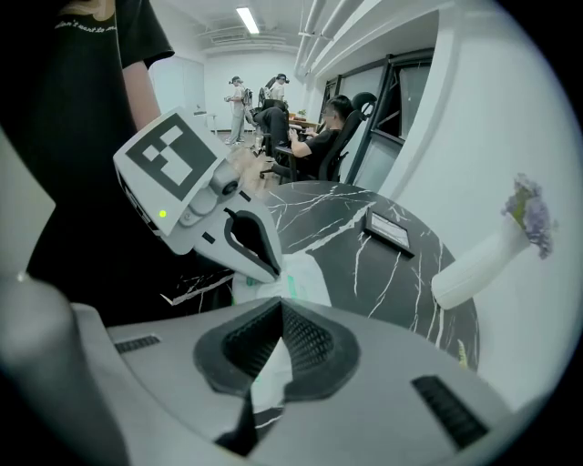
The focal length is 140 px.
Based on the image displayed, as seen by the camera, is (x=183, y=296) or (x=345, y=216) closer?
(x=183, y=296)

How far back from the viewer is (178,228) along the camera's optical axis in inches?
4.01

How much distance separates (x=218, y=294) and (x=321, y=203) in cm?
32.5

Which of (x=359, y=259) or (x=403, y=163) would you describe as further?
(x=403, y=163)

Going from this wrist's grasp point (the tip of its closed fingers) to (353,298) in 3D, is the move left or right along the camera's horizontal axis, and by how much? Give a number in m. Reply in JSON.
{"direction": "right", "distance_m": 0.123}

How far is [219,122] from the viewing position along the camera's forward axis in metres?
3.207

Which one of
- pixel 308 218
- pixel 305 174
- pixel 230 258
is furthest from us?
pixel 305 174

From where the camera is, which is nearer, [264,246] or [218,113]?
[264,246]

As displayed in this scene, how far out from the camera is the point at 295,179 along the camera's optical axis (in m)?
1.041

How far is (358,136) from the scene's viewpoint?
1.318 meters

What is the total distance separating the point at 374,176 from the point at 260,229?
1.516m

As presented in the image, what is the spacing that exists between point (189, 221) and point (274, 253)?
10.4cm

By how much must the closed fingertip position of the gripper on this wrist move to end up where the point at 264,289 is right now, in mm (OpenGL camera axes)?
(-18, -17, -49)

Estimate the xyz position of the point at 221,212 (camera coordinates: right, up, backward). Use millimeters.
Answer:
(-66, 20, -134)

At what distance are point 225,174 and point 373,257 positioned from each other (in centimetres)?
31.0

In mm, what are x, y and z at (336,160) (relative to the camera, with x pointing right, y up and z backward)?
(398, 558, -960)

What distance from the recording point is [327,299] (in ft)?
0.530

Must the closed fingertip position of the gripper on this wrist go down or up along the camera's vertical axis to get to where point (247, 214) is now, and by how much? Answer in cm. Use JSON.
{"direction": "up", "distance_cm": 7.4}

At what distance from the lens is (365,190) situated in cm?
47.7

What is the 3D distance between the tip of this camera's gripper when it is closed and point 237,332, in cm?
5.3

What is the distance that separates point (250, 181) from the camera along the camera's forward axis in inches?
68.51

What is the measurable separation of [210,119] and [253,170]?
3.082 m

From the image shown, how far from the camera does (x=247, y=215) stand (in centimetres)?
15.5

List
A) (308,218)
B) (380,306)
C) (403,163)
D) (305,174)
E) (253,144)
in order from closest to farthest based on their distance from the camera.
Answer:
(380,306)
(308,218)
(403,163)
(305,174)
(253,144)

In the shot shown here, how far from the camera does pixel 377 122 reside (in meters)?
1.036

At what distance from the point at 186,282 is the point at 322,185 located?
0.456 m

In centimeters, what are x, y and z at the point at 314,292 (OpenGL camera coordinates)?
(3.7, -7.7, -16.2)
